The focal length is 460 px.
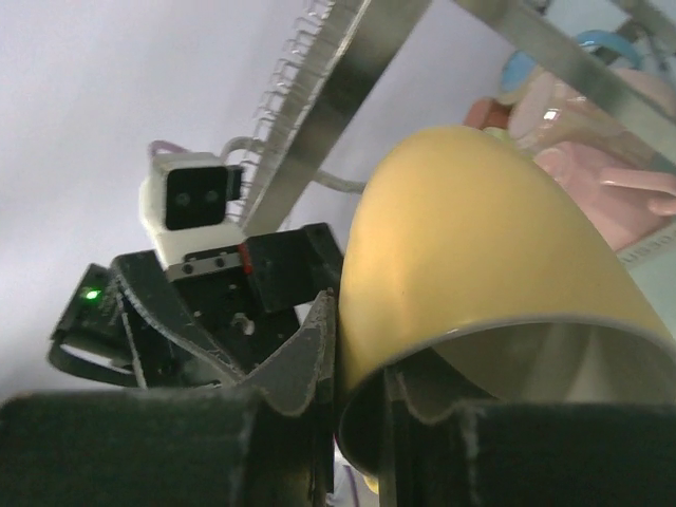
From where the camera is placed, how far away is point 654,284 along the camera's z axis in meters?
0.424

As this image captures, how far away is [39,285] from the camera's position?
729 mm

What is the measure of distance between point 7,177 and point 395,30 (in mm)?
679

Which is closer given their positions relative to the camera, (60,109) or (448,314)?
(448,314)

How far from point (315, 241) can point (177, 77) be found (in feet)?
1.821

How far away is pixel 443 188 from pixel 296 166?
26.8 centimetres

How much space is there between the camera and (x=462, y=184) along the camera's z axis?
113mm

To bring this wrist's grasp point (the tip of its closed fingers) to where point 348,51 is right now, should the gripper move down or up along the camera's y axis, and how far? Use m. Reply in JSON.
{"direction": "up", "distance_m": 0.143}

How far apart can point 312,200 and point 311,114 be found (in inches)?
19.12

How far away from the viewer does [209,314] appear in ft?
0.879

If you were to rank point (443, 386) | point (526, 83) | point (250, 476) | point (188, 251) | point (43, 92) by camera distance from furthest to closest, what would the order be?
point (43, 92) → point (526, 83) → point (188, 251) → point (443, 386) → point (250, 476)

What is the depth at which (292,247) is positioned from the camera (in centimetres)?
30.0

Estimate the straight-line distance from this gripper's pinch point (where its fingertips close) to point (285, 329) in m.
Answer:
0.142

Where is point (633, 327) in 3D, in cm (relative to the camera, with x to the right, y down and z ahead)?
(5.8, 1.5, 8.5)

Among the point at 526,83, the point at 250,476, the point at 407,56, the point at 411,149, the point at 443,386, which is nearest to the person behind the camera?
the point at 250,476

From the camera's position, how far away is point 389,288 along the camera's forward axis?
10.1 centimetres

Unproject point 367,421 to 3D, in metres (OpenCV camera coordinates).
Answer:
(0.007, 0.040, 0.109)

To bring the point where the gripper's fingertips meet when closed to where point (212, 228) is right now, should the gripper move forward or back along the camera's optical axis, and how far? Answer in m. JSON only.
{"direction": "forward", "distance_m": 0.145}

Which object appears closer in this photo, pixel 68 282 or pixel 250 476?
pixel 250 476

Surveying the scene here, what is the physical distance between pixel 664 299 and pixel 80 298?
1.588ft

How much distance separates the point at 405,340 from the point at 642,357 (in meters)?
0.066

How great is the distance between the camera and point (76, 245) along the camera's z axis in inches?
28.83

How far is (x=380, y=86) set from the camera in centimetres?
81.6

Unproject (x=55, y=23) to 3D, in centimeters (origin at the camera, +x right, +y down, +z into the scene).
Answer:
(-41.3, -33.6, 68.5)

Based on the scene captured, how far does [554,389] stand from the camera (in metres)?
0.133

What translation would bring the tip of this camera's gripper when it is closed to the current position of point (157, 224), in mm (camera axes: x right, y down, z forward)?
(-115, -34, 130)
